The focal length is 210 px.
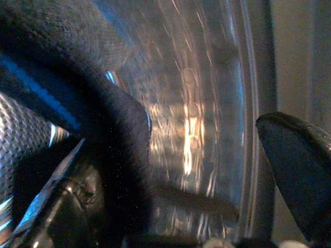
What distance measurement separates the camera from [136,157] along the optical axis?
6.4cm

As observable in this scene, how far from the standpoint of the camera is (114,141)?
0.061 m

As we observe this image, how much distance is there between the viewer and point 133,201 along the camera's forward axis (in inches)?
2.50

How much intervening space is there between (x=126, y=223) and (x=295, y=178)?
2.36 inches

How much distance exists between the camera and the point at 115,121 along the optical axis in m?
0.061

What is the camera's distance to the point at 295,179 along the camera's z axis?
74 millimetres

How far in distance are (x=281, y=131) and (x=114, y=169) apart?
0.063m

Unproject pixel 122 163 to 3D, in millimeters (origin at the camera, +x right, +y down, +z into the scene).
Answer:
(-13, 12, 62)

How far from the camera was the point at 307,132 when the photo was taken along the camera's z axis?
69 millimetres

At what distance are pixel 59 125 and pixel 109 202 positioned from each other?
0.090 feet

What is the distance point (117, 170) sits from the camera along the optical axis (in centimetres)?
6.1

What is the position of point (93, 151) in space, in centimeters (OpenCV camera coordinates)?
(-2.0, 0.8, 5.9)

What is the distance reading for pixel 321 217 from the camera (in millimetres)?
62

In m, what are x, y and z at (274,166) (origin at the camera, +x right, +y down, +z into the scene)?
(0.044, 0.019, 0.085)

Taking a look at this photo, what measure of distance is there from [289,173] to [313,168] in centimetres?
1.1

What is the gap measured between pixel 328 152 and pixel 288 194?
2.3 cm

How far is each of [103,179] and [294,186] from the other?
0.214 ft

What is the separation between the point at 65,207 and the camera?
5.4 centimetres
